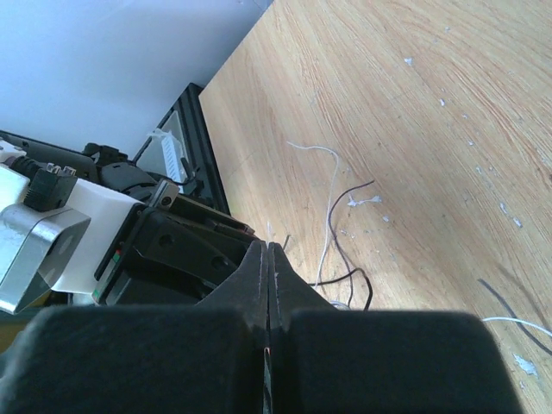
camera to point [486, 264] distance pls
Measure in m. 0.273 m.
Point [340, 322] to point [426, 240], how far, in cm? Close to 30.7 cm.
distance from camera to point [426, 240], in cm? Point [426, 240] sits about 31.0 cm away.
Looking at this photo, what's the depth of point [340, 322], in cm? 3.2 cm.
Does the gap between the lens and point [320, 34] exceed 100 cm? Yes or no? no
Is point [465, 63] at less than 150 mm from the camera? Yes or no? no
